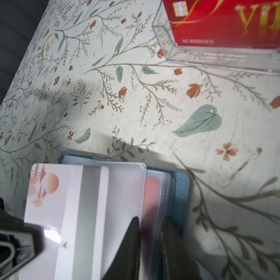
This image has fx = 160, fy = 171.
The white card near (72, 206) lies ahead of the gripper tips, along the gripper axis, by 0.8 cm.
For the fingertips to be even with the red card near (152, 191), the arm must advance 1.0 cm.
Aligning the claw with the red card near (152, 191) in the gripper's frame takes 0.0 cm to the right and 1.6 cm up.
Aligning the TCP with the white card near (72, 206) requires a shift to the left.
